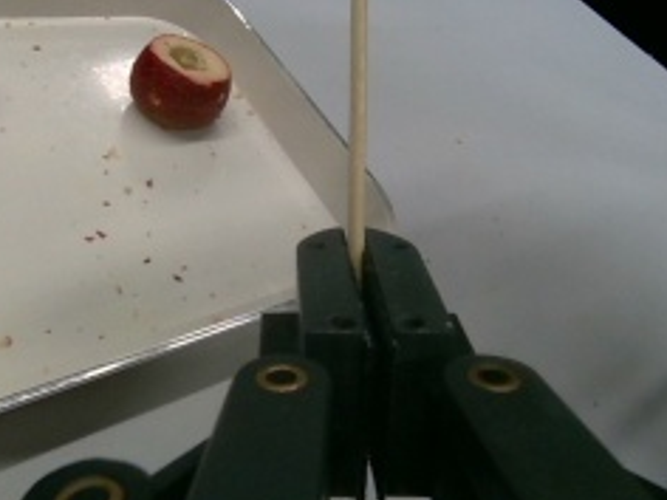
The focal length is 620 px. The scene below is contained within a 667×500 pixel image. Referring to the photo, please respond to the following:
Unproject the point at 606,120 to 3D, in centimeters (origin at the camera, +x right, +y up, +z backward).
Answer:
(14.5, 6.9, -33.7)

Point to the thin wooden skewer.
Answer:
[360, 77]

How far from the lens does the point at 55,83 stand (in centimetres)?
18.7

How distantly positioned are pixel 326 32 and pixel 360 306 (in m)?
0.227

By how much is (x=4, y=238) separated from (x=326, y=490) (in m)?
0.121

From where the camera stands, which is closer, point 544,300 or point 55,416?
point 55,416

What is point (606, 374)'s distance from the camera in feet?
0.680

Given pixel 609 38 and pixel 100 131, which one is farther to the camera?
pixel 609 38

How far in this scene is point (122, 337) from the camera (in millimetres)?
143

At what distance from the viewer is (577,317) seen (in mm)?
220

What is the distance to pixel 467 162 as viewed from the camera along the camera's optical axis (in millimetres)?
258

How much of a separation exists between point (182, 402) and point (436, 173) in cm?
14.2

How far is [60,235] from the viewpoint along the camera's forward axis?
0.153 metres

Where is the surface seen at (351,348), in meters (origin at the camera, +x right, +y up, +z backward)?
(0.002, -0.012, -0.076)

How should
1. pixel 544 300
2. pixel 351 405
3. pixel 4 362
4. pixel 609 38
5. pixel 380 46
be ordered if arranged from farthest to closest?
pixel 609 38, pixel 380 46, pixel 544 300, pixel 4 362, pixel 351 405

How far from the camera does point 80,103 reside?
18.6cm

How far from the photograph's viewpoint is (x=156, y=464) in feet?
0.430

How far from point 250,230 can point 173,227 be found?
0.023 m
